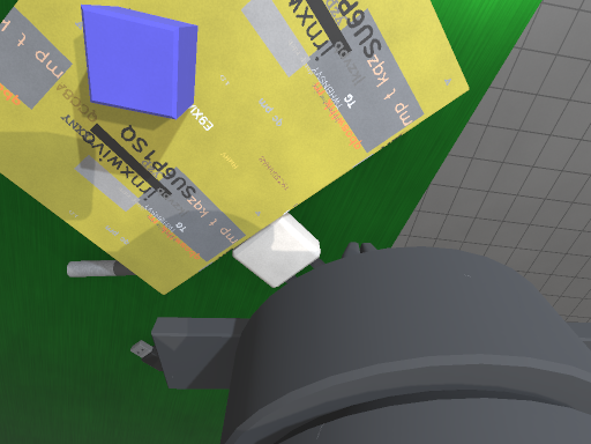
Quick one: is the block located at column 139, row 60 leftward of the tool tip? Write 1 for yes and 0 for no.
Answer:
1
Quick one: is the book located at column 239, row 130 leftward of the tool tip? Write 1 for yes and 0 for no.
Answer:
1
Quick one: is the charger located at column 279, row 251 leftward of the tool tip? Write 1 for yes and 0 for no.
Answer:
1
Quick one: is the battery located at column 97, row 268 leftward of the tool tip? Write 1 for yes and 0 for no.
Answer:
1
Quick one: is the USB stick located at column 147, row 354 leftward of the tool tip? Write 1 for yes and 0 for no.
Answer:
1
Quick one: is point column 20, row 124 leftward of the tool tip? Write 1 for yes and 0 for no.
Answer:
1
